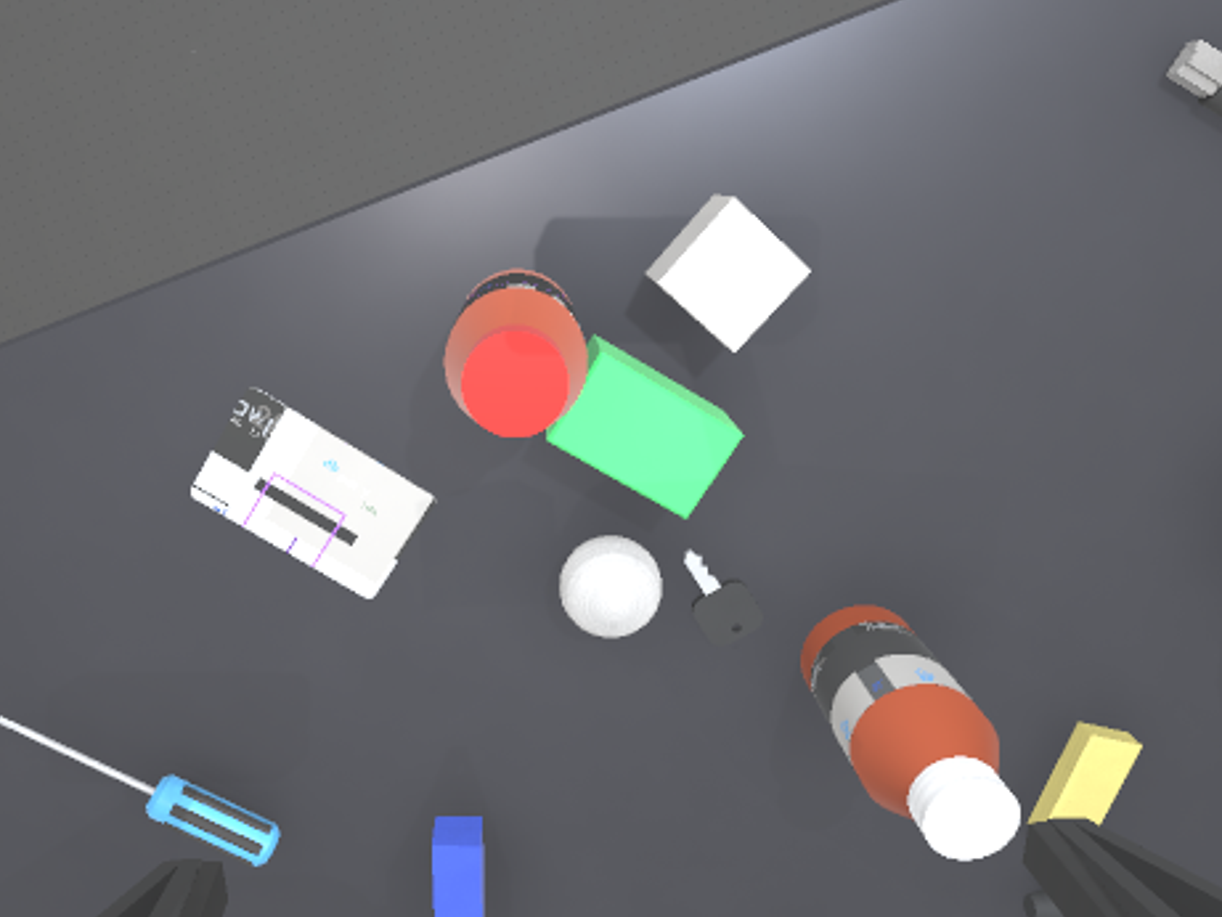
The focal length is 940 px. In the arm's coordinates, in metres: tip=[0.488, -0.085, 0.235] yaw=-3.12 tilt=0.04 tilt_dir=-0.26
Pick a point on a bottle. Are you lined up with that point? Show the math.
Bottle: at (515, 356)
Spot straight below the gripper: (557, 402)
Error right in the image ≈ -0.011 m
Error up in the image ≈ 0.013 m
Image right, in the arm's axes = (cos(yaw), sin(yaw)) = (cos(-3.12), sin(-3.12)) = (-1.000, -0.022)
Image up, in the arm's axes = (-sin(yaw), cos(yaw)) = (0.022, -1.000)
Move = error right × image right + error up × image up = -0.011 × (-1.000, -0.022) + 0.013 × (0.022, -1.000) = (0.011, -0.013) m
New position = tip + move = (0.488, -0.085) + (0.011, -0.013) = (0.499, -0.098) m
Length of the move = √(0.011² + (-0.013)²) = 0.017 m
Lined up (within 0.02 m)? 0.017 < 0.02, so yes
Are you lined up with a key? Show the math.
Key: at (722, 605)
Spot straight below the gripper: (557, 402)
Error right in the image ≈ 0.070 m
Error up in the image ≈ -0.112 m
Image right, in the arm's axes = (cos(yaw), sin(yaw)) = (cos(-3.12), sin(-3.12)) = (-1.000, -0.022)
Image up, in the arm's axes = (-sin(yaw), cos(yaw)) = (0.022, -1.000)
Move = error right × image right + error up × image up = 0.070 × (-1.000, -0.022) + (-0.112) × (0.022, -1.000) = (-0.072, 0.110) m
New position = tip + move = (0.488, -0.085) + (-0.072, 0.110) = (0.416, 0.025) m
Length of the move = √((-0.072)² + 0.110²) = 0.131 m
Lined up (within 0.02 m)? 0.131 ≥ 0.02, so no
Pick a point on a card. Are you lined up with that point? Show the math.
Card: at (311, 494)
Spot straight below the gripper: (557, 402)
Error right in the image ≈ -0.097 m
Error up in the image ≈ -0.058 m
Image right, in the arm's axes = (cos(yaw), sin(yaw)) = (cos(-3.12), sin(-3.12)) = (-1.000, -0.022)
Image up, in the arm's axes = (-sin(yaw), cos(yaw)) = (0.022, -1.000)
Move = error right × image right + error up × image up = -0.097 × (-1.000, -0.022) + (-0.058) × (0.022, -1.000) = (0.096, 0.060) m
New position = tip + move = (0.488, -0.085) + (0.096, 0.060) = (0.584, -0.025) m
Length of the move = √(0.096² + 0.060²) = 0.113 m
Lined up (within 0.02 m)? 0.113 ≥ 0.02, so no
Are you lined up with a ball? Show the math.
Ball: at (611, 587)
Spot straight below the gripper: (557, 402)
Error right in the image ≈ 0.020 m
Error up in the image ≈ -0.085 m
Image right, in the arm's axes = (cos(yaw), sin(yaw)) = (cos(-3.12), sin(-3.12)) = (-1.000, -0.022)
Image up, in the arm's axes = (-sin(yaw), cos(yaw)) = (0.022, -1.000)
Move = error right × image right + error up × image up = 0.020 × (-1.000, -0.022) + (-0.085) × (0.022, -1.000) = (-0.022, 0.085) m
New position = tip + move = (0.488, -0.085) + (-0.022, 0.085) = (0.466, 0.000) m
Length of the move = √((-0.022)² + 0.085²) = 0.088 m
Lined up (within 0.02 m)? 0.088 ≥ 0.02, so no
